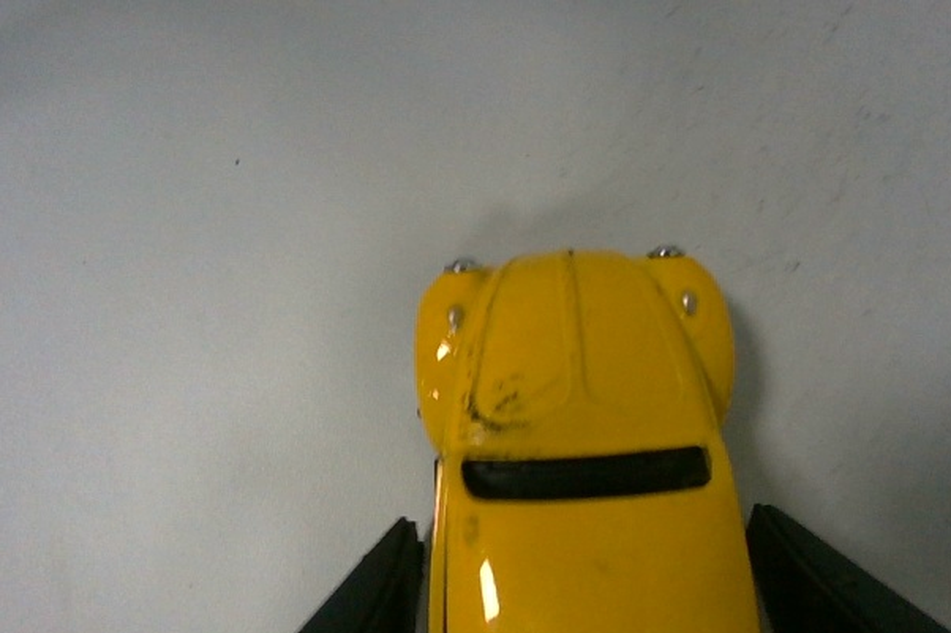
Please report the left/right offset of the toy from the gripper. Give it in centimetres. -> right 0.2
